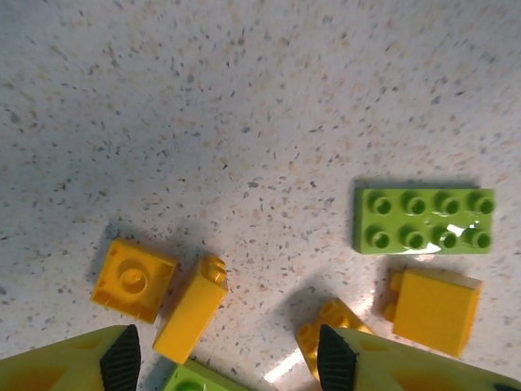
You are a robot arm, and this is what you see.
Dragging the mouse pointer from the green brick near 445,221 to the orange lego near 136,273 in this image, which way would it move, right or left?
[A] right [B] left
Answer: [B] left
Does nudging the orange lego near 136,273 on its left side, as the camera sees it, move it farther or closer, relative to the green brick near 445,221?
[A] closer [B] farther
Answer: [A] closer
